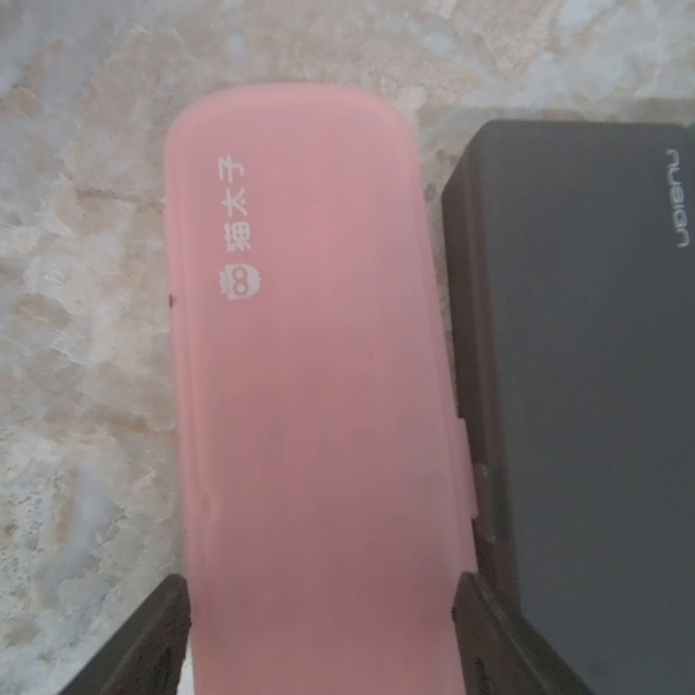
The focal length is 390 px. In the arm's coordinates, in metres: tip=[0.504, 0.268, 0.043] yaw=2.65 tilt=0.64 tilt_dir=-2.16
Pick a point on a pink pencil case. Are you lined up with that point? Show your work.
Pink pencil case: pixel (311, 361)
Going straight down, the gripper lands at: (325, 587)
Error right in the image: about -0.005 m
Error up in the image: about 0.052 m
Image right, in the arm's axes = (cos(yaw), sin(yaw)) = (cos(2.65), sin(2.65)) = (-0.882, 0.472)
Image up, in the arm's axes = (-sin(yaw), cos(yaw)) = (-0.472, -0.882)
Move = error right * image right + error up * image up = -0.005 * (-0.882, 0.472) + 0.052 * (-0.472, -0.882) = (-0.020, -0.048) m
New position = tip + move = (0.504, 0.268) + (-0.020, -0.048) = (0.484, 0.220) m
Length of the move = sqrt((-0.020)^2 + (-0.048)^2) = 0.052 m
Lined up (within 0.02 m)? 0.052 >= 0.02, so no
